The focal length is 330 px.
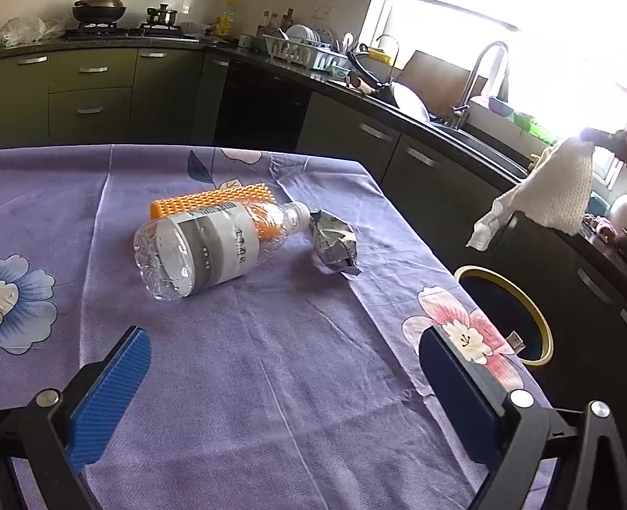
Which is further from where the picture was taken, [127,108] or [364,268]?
[127,108]

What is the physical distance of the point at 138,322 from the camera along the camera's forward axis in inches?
8.79

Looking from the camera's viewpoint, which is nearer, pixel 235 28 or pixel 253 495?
pixel 253 495

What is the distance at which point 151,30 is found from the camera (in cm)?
139.8

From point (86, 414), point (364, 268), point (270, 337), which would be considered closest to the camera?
point (86, 414)

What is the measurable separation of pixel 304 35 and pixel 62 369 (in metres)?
1.827

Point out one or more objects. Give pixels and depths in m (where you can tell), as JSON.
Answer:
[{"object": "bin", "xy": [508, 311], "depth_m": 0.575}, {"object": "orange sponge", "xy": [208, 202]}, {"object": "paper towel", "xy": [548, 194]}, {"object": "tablecloth", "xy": [234, 370], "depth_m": 0.224}, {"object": "clear bottle", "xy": [208, 248]}]

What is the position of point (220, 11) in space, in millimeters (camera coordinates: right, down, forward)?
(-643, -1778, 1833)

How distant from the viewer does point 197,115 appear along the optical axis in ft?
5.631

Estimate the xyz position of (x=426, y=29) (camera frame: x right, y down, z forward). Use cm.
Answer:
(61.8, -114.5, 132.3)

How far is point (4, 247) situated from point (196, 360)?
9.03 inches

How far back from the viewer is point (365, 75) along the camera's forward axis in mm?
1158

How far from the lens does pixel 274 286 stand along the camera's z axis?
306 millimetres

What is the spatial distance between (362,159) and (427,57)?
0.795m

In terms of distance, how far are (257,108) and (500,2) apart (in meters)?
1.326

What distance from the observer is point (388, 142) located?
0.974 metres

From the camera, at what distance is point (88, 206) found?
301 mm

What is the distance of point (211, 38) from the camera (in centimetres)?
168.6
